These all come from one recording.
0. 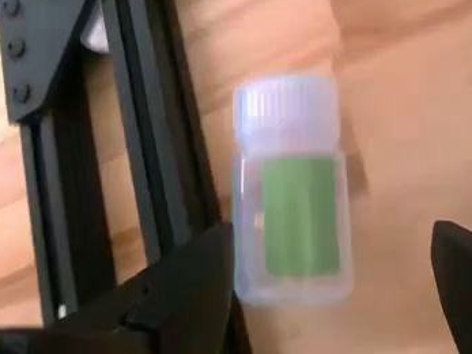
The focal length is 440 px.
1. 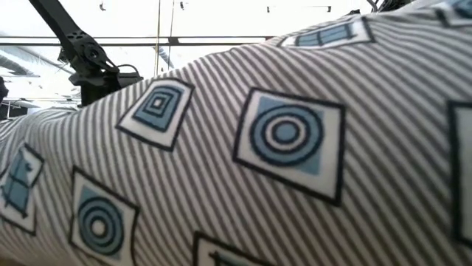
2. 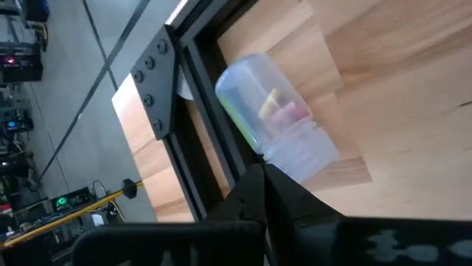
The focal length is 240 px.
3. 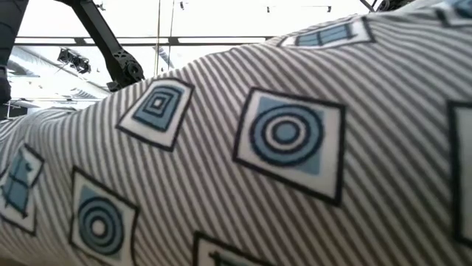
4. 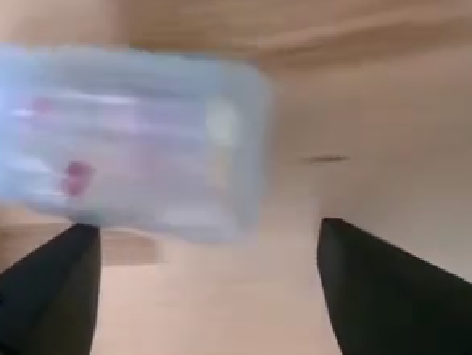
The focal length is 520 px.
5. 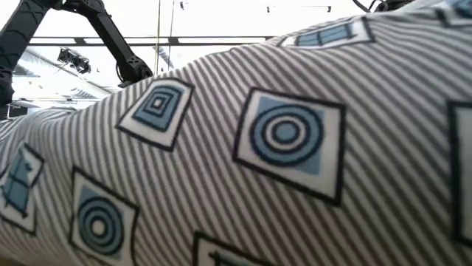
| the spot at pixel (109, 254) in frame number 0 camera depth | 18.2 cm. |
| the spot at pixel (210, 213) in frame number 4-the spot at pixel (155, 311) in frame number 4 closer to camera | The spot at pixel (210, 213) in frame number 4. |
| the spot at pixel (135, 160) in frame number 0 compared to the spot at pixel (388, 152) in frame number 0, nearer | The spot at pixel (388, 152) in frame number 0. |
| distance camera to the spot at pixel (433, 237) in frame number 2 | 3.4 cm. |
